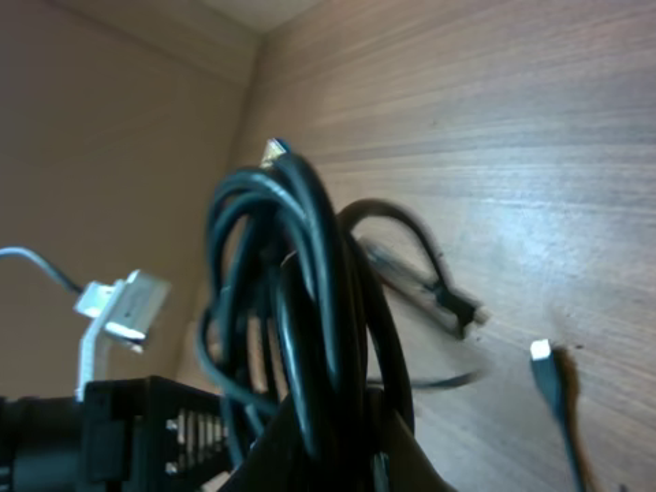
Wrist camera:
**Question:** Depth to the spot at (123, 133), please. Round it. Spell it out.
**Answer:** eighty centimetres

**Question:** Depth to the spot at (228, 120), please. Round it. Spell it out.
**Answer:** eighty-nine centimetres

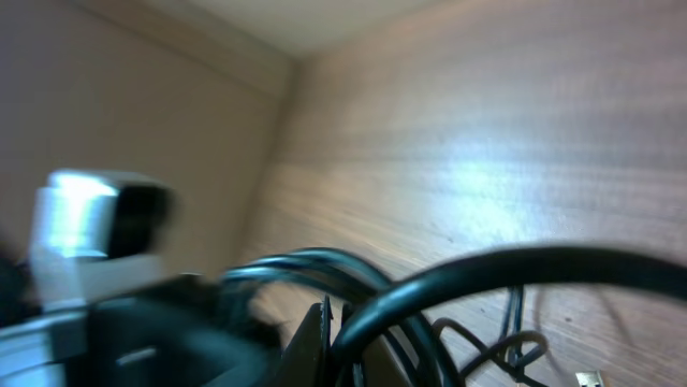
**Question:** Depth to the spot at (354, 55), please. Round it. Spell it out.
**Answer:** sixty-eight centimetres

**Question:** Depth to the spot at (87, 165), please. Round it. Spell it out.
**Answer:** seventy-one centimetres

